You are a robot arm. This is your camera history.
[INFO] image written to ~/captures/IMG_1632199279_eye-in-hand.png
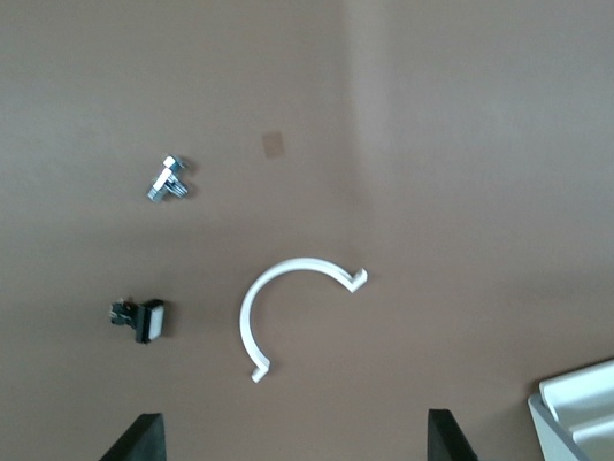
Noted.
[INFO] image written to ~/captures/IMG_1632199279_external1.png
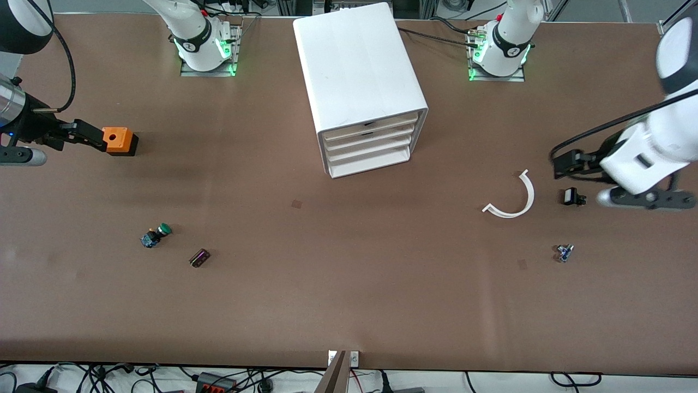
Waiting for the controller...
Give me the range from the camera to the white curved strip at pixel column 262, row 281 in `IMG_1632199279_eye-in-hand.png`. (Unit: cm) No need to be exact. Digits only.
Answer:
56
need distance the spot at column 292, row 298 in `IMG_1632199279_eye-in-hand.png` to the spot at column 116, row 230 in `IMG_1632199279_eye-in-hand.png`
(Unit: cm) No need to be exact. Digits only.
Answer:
24
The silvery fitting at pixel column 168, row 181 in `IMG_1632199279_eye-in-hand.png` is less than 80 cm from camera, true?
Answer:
Yes
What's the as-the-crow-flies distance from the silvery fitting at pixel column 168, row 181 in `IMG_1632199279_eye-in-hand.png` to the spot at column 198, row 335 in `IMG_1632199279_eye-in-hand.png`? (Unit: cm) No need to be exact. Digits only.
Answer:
20
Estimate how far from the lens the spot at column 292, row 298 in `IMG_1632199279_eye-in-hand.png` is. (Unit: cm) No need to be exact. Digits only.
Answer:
57
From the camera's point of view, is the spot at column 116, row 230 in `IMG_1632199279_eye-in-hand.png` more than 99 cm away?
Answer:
No
